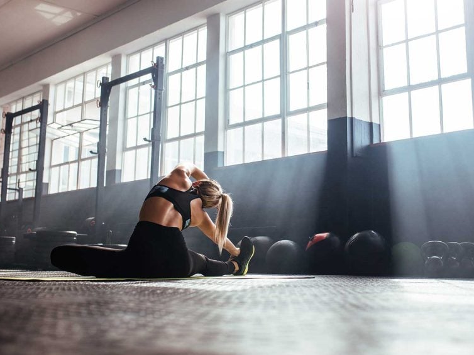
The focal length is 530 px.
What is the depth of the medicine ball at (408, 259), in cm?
501.2
